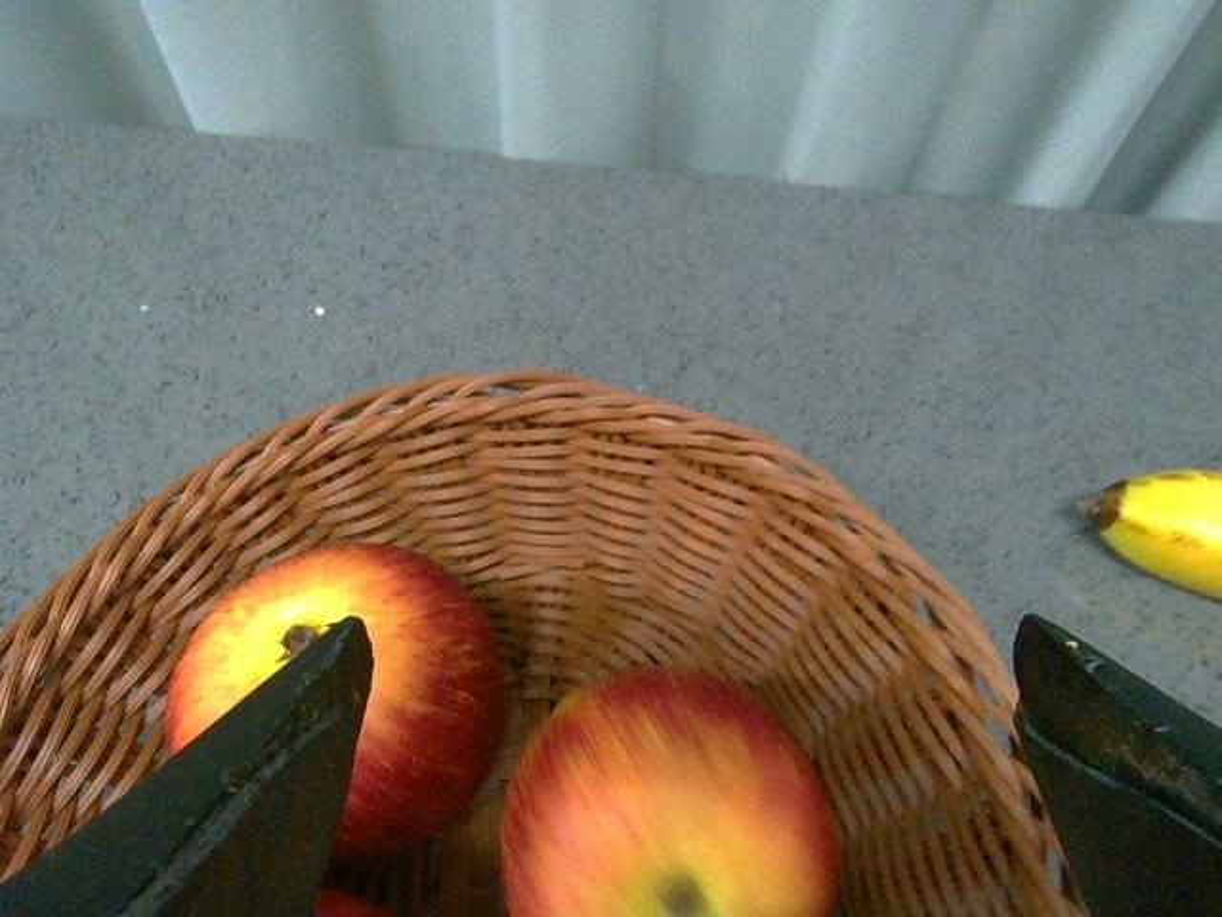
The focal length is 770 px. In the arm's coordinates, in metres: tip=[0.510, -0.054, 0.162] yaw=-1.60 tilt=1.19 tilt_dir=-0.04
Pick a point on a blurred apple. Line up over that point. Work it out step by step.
Blurred apple: at (667, 801)
Going straight down, the gripper lands at: (642, 753)
Gap right in the picture ≈ 0.004 m
Gap up in the picture ≈ -0.009 m
Picture right, in the arm's axes = (cos(yaw), sin(yaw)) = (cos(-1.60), sin(-1.60)) = (-0.029, -1.000)
Picture up, in the arm's axes = (-sin(yaw), cos(yaw)) = (1.000, -0.029)
Move = gap right × picture right + gap up × picture up = 0.004 × (-0.029, -1.000) + (-0.009) × (1.000, -0.029) = (-0.009, -0.004) m
Target = tip + move = (0.510, -0.054) + (-0.009, -0.004) = (0.501, -0.058) m
Length of the move = √((-0.009)² + (-0.004)²) = 0.010 m
Lined up to begin with (within 0.02 m)? 0.010 < 0.02, so yes
